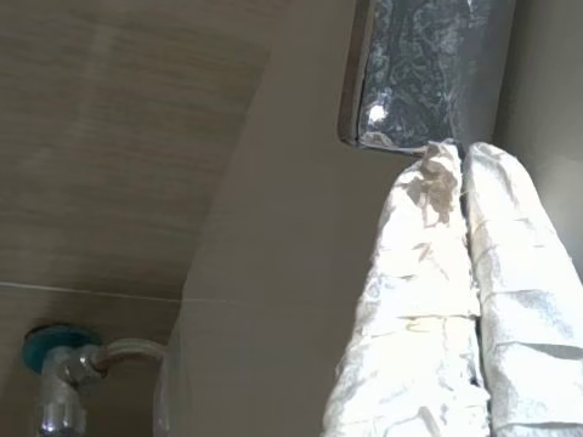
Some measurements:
> depth of the surface at column 108, row 202
(A) 83 cm
(B) 14 cm
(C) 26 cm
(D) 46 cm
D
> depth of the surface at column 32, row 358
(A) 56 cm
(B) 515 cm
(C) 245 cm
(D) 117 cm
A
> depth of the surface at column 49, row 198
(A) 28 cm
(B) 45 cm
B
